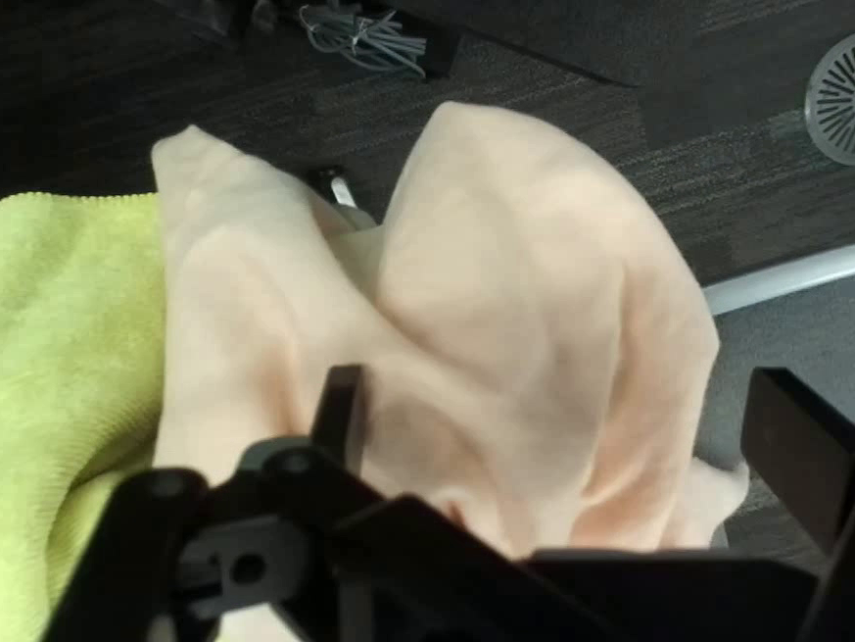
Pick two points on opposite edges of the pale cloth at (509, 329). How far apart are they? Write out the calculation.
Real size ≈ 14.7 cm
Edges: (167, 332), (714, 328)
Size in pixels = √((714 − 167)² + (332 − 328)²) = 547 px
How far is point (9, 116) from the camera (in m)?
1.180
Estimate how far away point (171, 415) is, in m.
0.183
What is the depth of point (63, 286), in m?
0.239
